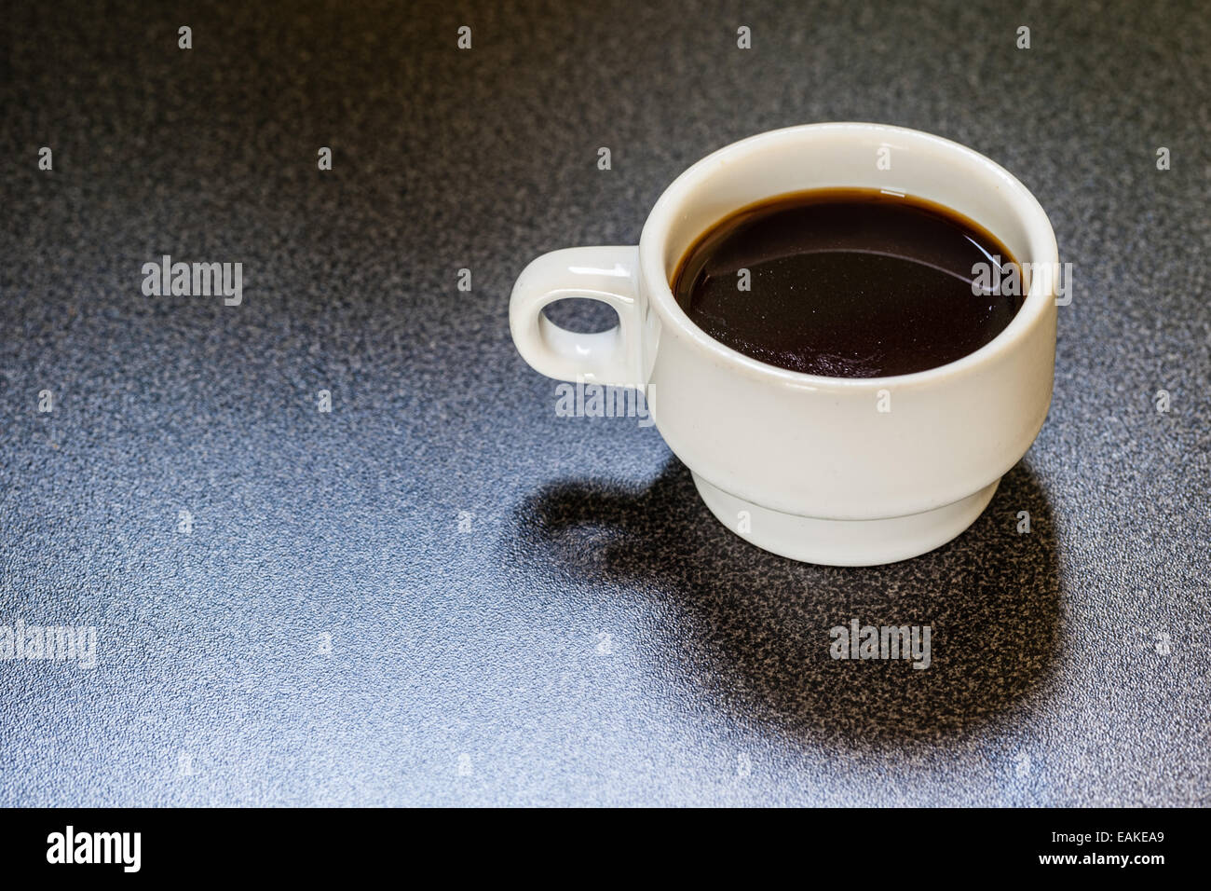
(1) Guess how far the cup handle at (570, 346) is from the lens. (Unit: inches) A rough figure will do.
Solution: It's 17 inches away.
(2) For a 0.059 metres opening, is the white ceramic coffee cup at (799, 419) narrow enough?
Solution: no
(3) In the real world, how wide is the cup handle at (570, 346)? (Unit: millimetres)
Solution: Around 26 millimetres across.
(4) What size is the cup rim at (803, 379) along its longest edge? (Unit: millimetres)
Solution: That's around 79 millimetres.
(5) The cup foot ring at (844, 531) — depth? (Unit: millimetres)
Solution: I'd say 425 millimetres.
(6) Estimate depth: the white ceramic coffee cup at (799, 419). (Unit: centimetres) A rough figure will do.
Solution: 39 centimetres, roughly.
